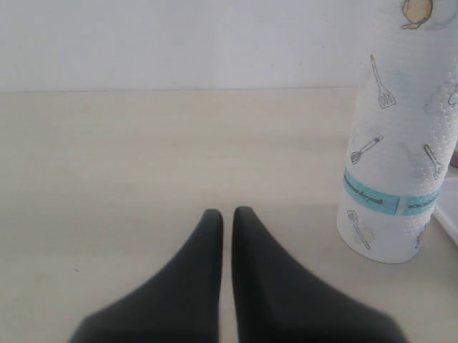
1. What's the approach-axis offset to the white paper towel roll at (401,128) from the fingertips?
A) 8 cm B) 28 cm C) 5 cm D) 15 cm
D)
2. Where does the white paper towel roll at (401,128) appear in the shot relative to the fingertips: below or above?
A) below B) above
B)
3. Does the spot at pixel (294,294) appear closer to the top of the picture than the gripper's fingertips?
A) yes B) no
B)
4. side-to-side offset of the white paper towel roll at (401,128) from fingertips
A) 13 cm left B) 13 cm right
B)
